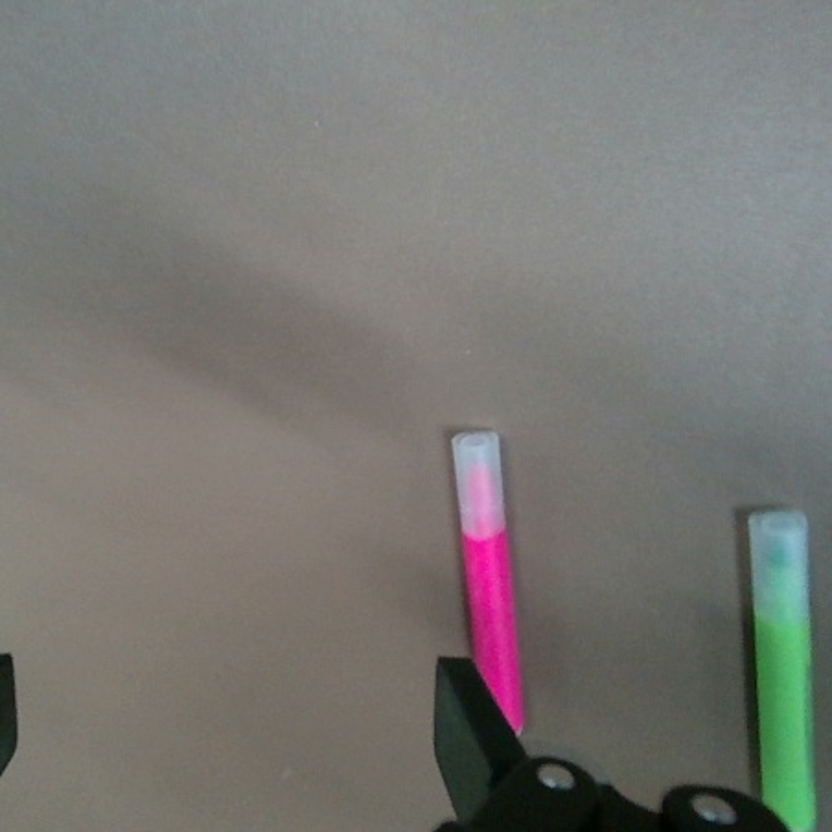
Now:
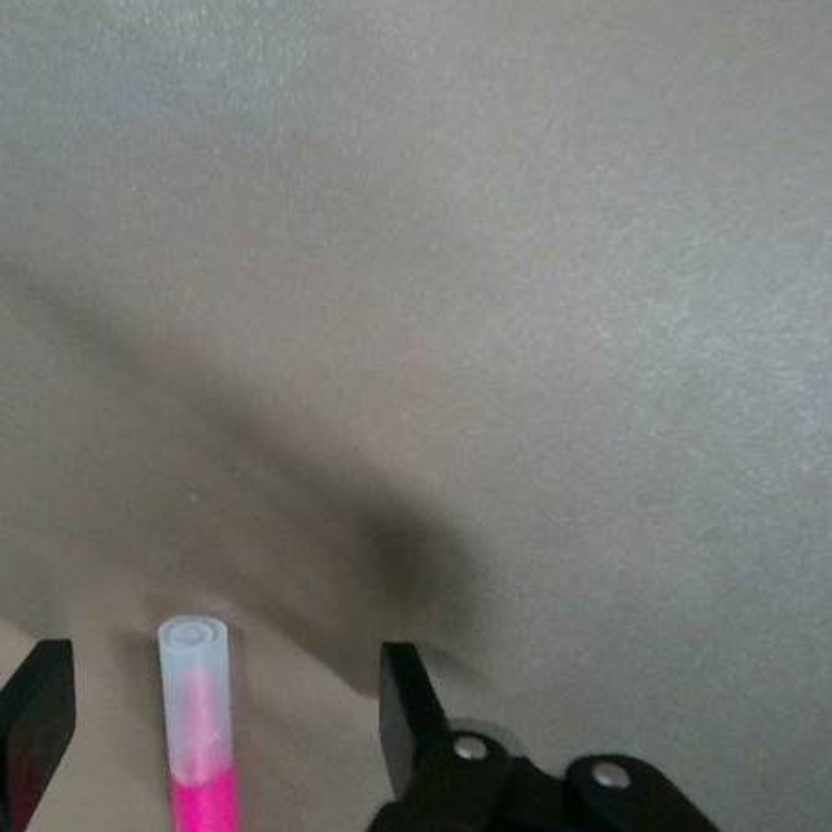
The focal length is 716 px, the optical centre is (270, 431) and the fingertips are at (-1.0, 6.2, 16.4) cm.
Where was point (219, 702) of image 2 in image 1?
[496, 487]
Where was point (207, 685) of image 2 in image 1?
[493, 480]
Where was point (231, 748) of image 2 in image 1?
[504, 517]
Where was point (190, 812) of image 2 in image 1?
[480, 560]
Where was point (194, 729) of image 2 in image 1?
[479, 503]
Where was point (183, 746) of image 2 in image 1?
[472, 512]
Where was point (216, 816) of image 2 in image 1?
[498, 565]
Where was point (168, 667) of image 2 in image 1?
[459, 463]
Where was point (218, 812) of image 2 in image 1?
[499, 562]
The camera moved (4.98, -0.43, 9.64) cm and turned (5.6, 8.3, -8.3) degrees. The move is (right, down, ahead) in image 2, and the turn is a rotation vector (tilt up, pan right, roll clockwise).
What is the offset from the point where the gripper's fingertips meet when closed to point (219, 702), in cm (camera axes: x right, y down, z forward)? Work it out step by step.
Same point in image 1: (496, 487)
Lens distortion: small
With the camera's turn undone = (496, 487) rotated by (-5.6, -8.3, 8.3) degrees = (374, 579)
Disparity in x = 374 - 219 = 155 px
Pixels from centre = 374 - 270 = 104 px
Depth = (focal length · move right - pixels from centre · move ahead) / disparity = (716 · 4.98 - 104 · 9.64) / 155 = (3565.68 - 1002.56) / 155 = 2563.12 / 155 = 16.5 cm
Right of the camera = (x - centre x) · depth / focal length = (219 - 270) · 16.5 / 716 = -1.2 cm
Down from the camera = (y - centre y) · depth / focal length = (702 - 431) · 16.5 / 716 = 6.2 cm
Offset = (right, down, depth) - fingertips = (-1.2, 6.2, 16.5) - (-1.0, 6.2, 16.4) = (-0.2, 0.0, 0.1) cm
Between the fingers? yes
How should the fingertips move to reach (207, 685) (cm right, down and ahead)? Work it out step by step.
Same point in image 1: (493, 480)
Lens distortion: small
With the camera's turn undone = (493, 480) rotated by (-5.6, -8.3, 8.3) degrees = (372, 572)
Disparity in x = 372 - 207 = 165 px
Pixels from centre = 372 - 270 = 102 px
Depth = (focal length · move right - pixels from centre · move ahead) / disparity = (716 · 4.98 - 102 · 9.64) / 165 = (3565.68 - 983.28) / 165 = 2582.4 / 165 = 15.7 cm
Right of the camera = (x - centre x) · depth / focal length = (207 - 270) · 15.7 / 716 = -1.4 cm
Down from the camera = (y - centre y) · depth / focal length = (685 - 431) · 15.7 / 716 = 5.6 cm
Offset = (right, down, depth) - fingertips = (-1.4, 5.6, 15.7) - (-1.0, 6.2, 16.4) = (-0.4, -0.6, -0.7) cm
Between the fingers? yes
